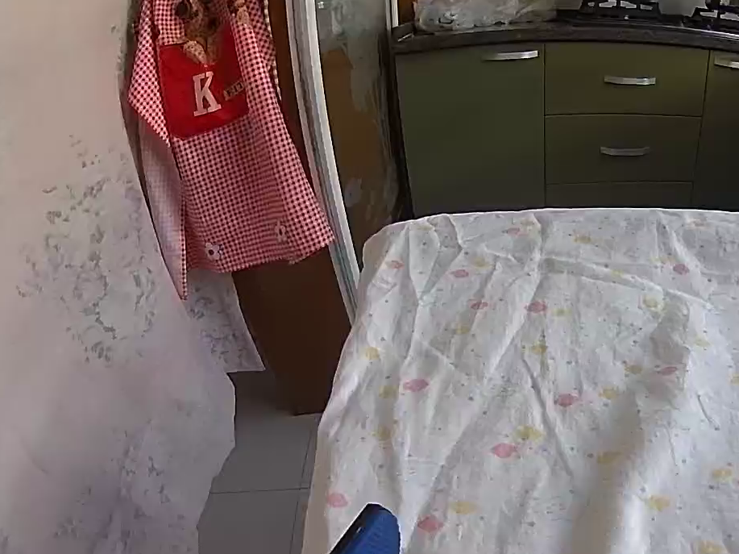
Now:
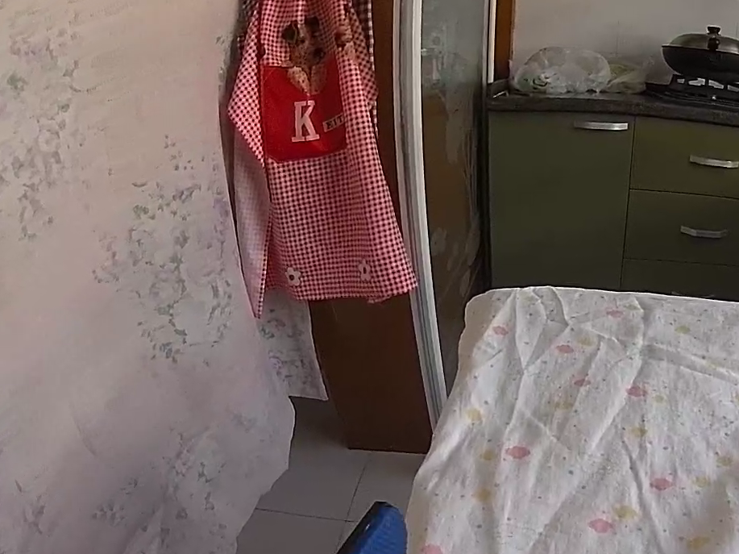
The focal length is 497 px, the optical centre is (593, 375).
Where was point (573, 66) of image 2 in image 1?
[479, 0]
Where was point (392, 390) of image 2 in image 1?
[325, 348]
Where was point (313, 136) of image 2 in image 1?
[214, 107]
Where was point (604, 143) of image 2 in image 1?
[515, 72]
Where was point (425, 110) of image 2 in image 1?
[327, 63]
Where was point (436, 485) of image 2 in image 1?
[337, 430]
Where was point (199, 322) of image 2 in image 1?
[126, 315]
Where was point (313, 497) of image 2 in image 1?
[266, 471]
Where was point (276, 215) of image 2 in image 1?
[187, 193]
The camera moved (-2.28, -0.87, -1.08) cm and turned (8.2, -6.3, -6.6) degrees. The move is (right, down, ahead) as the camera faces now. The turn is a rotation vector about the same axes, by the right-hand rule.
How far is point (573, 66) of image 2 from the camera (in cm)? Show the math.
Same point in image 1: (479, 0)
Lens distortion: too large to triangulate
Depth by eye ≈ 138.3 cm
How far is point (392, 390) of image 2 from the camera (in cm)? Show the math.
Same point in image 1: (325, 348)
Lens distortion: too large to triangulate
Depth by eye ≈ 100.2 cm
